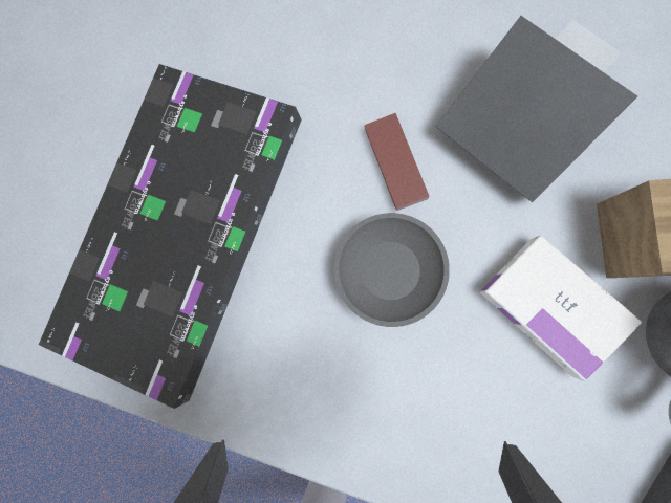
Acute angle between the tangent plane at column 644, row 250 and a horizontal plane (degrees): 90°
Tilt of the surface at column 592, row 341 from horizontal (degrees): 0°
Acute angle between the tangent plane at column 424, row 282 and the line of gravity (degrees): 50°
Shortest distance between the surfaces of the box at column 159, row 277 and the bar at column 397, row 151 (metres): 0.05 meters
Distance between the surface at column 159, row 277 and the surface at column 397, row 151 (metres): 0.21 meters
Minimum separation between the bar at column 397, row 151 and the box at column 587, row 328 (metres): 0.08 meters
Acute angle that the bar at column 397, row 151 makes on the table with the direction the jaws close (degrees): 70°
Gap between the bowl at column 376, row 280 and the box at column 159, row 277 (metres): 0.07 meters
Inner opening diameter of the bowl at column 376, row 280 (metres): 0.08 meters
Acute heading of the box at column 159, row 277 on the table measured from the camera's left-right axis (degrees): 69°
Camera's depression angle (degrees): 80°
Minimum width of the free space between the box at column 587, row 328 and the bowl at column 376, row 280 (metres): 0.03 meters
